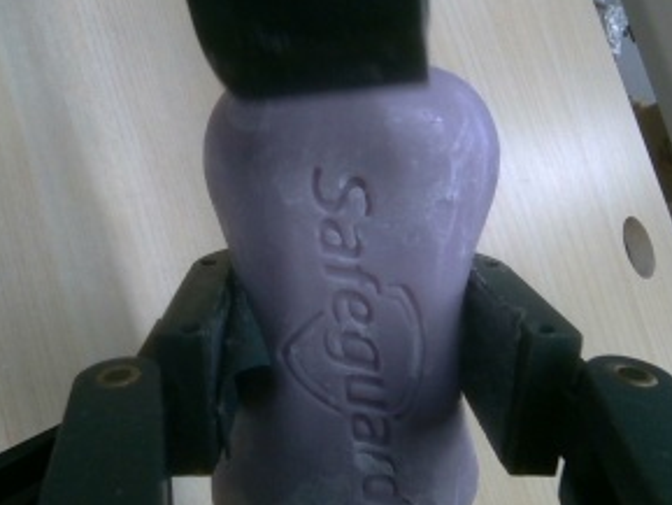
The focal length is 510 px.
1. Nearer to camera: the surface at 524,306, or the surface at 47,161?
the surface at 524,306
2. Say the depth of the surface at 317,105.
approx. 0.069m
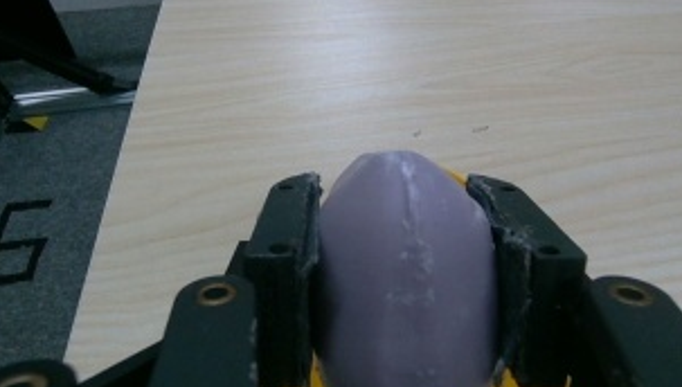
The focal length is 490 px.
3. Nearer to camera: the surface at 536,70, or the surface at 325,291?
the surface at 325,291
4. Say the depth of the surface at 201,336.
approx. 0.062m
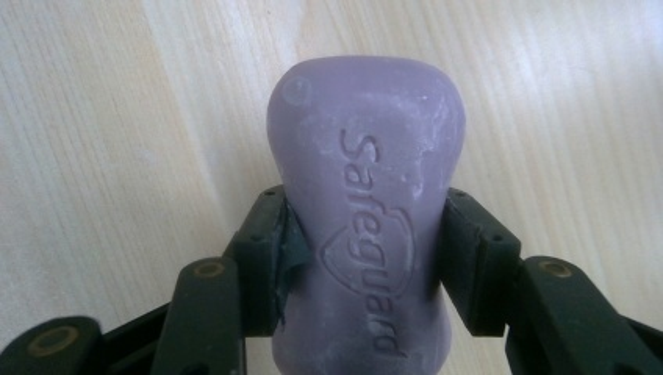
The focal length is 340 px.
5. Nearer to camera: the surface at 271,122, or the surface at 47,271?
the surface at 271,122
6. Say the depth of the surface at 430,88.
approx. 0.071m
